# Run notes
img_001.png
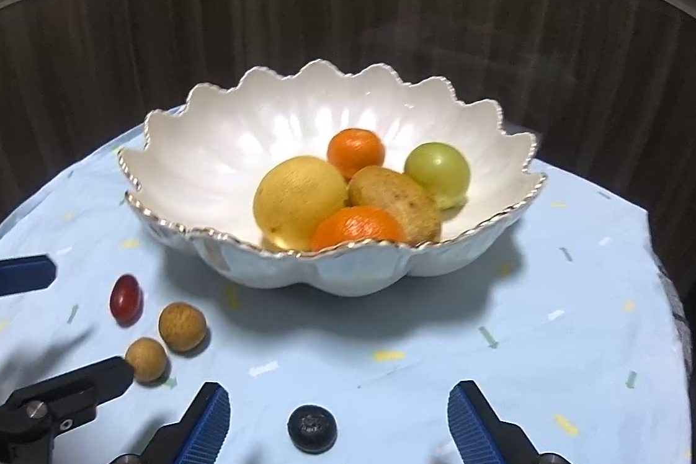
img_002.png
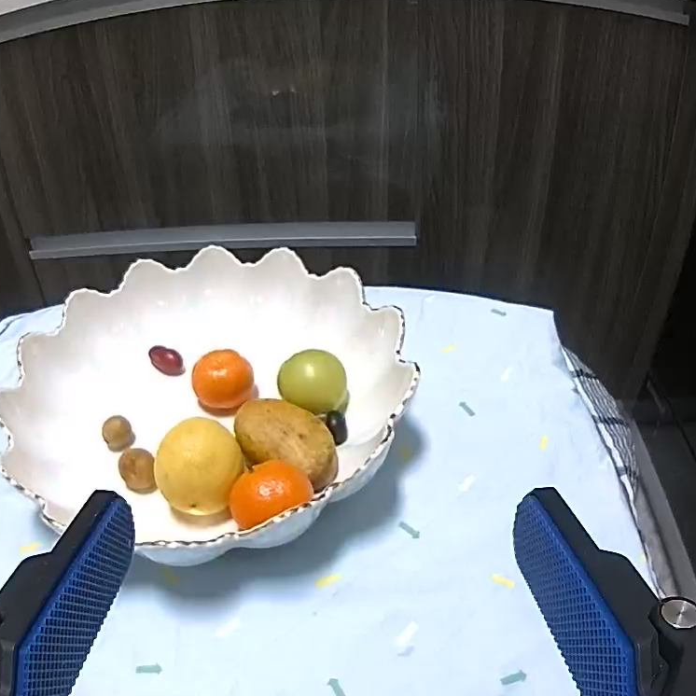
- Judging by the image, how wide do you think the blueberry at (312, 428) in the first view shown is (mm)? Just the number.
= 21
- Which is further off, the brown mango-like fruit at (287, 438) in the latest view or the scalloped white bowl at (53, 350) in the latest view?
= scalloped white bowl
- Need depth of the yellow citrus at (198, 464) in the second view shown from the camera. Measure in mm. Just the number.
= 316
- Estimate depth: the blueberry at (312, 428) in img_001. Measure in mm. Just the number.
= 153
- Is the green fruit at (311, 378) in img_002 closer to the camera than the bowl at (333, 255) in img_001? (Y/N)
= N
